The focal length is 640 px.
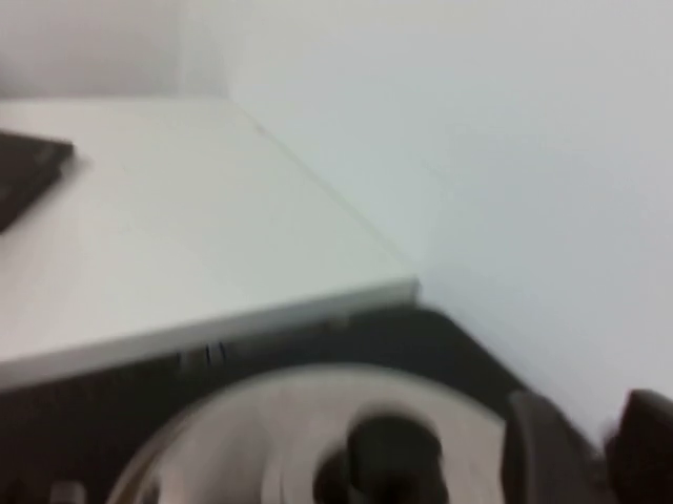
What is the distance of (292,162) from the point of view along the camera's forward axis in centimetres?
89.7

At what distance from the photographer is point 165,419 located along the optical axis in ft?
1.602

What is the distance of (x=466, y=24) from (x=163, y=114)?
1.855ft

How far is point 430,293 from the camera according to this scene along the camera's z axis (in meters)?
0.687

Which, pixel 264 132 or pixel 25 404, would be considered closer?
pixel 25 404

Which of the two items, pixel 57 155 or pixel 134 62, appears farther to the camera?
pixel 134 62

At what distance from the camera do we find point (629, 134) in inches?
17.91

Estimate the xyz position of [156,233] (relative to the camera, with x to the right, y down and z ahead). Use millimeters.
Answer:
(-193, -35, 692)

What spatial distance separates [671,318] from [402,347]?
22.6cm

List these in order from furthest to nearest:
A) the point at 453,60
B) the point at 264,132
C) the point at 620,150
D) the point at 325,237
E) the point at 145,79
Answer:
the point at 145,79 > the point at 264,132 > the point at 325,237 > the point at 453,60 > the point at 620,150

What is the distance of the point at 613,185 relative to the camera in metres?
0.474

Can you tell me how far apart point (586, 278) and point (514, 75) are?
0.178 m

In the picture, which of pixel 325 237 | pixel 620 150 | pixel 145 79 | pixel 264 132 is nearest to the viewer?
pixel 620 150

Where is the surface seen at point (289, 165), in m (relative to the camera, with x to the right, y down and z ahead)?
(-0.063, -0.141, 0.890)

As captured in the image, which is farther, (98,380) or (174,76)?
(174,76)

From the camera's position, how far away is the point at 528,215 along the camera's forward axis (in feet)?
1.805

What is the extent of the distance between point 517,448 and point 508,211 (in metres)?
0.489

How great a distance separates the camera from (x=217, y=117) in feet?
3.321

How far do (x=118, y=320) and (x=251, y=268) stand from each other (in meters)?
0.148

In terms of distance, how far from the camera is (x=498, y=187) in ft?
1.872

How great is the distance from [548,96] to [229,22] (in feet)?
2.144

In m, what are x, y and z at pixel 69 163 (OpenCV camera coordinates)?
(-0.332, -0.129, 0.808)

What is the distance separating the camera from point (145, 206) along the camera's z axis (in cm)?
74.0
